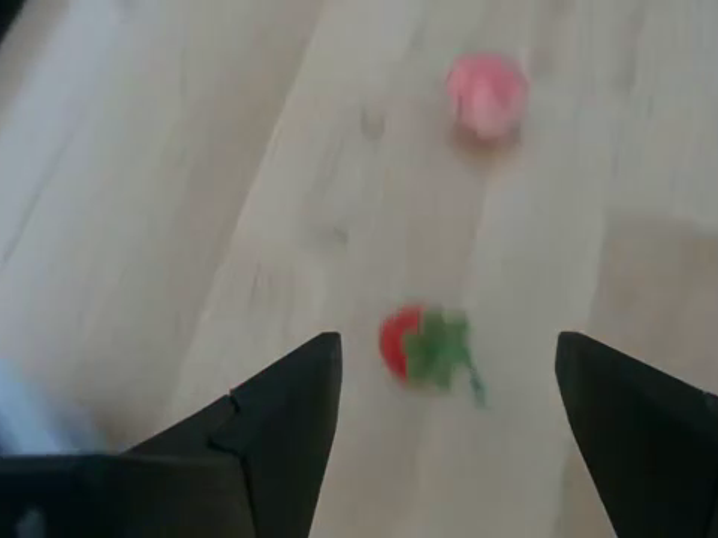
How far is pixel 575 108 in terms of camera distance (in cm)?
18.6

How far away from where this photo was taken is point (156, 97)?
23.1 cm

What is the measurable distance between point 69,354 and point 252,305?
0.075m

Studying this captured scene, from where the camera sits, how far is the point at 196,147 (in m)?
0.218

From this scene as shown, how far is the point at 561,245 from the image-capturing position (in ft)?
0.559

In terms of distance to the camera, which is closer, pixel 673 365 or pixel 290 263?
pixel 673 365

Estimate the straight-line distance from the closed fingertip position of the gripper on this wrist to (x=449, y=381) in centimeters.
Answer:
6.0

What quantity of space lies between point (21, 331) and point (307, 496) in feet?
0.580

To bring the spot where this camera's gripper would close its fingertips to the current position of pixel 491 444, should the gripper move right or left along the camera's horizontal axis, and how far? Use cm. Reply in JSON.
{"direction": "right", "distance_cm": 2.2}

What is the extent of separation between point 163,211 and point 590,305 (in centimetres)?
17.3

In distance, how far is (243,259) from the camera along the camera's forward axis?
196mm

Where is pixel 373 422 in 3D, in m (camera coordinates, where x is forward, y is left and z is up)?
(0.166, -0.005, -0.053)

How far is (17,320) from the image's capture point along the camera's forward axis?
20.9 centimetres

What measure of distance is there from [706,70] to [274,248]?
186 millimetres

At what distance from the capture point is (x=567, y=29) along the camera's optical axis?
19.7 cm

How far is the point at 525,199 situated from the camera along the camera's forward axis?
0.179 meters

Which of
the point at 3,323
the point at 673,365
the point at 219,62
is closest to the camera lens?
the point at 673,365

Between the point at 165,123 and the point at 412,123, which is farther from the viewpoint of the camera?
the point at 165,123

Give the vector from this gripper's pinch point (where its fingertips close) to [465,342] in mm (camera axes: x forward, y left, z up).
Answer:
(59, -16, -6)

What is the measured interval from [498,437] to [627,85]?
146 millimetres

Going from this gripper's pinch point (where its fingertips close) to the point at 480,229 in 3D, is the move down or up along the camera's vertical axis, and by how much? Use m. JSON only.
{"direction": "up", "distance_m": 0.035}

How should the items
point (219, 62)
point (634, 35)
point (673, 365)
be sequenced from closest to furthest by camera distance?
point (673, 365)
point (634, 35)
point (219, 62)

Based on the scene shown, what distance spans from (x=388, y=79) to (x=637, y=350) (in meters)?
0.146

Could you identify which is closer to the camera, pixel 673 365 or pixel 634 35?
pixel 673 365

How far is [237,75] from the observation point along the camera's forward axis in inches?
8.88

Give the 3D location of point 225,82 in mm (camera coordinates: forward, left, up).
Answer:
(226, 60, 84)

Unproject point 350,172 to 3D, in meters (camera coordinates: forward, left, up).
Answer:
(0.198, 0.003, 0.039)
